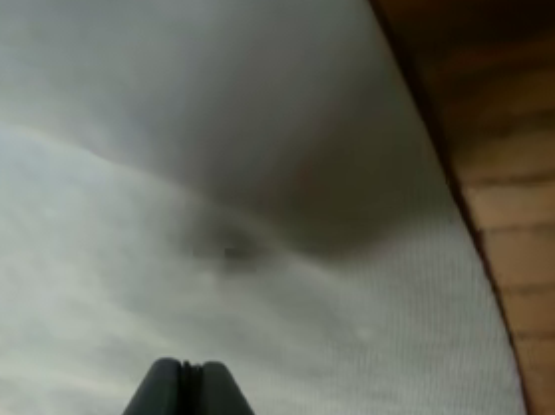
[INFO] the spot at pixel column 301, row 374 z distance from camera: 4.9in
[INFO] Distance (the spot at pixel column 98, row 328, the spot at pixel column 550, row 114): 3.6in
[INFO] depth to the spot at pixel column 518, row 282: 3.8in
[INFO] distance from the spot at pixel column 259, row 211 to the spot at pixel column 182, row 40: 1.2in
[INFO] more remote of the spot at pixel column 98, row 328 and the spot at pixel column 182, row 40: the spot at pixel column 98, row 328
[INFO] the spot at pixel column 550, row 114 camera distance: 3.1in
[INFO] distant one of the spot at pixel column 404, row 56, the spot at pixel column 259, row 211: the spot at pixel column 259, row 211
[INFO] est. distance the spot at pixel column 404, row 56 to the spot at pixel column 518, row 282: 1.5in
